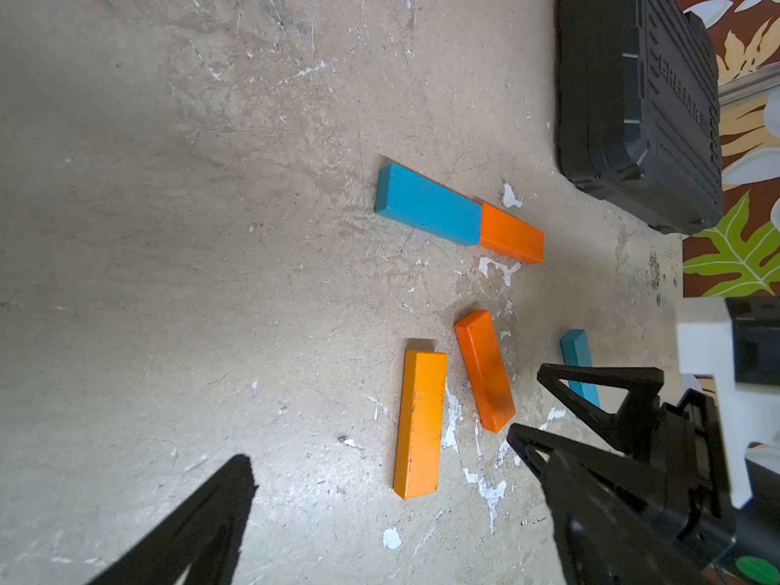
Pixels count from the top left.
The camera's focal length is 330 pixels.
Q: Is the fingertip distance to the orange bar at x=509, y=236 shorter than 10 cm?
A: No
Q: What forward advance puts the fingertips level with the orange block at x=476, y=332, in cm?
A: 14.8 cm
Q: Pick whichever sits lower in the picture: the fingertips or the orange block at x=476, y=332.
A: The fingertips
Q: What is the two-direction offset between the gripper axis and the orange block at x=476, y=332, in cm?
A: 5.6 cm right; 5.5 cm down
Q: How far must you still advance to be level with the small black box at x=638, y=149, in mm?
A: 267 mm
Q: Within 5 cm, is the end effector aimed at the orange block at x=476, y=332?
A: No
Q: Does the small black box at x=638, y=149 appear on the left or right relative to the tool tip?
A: Right
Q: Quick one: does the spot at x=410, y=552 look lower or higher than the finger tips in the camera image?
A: Lower
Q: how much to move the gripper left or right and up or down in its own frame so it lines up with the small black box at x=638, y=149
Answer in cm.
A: 22.2 cm right; 5.7 cm up
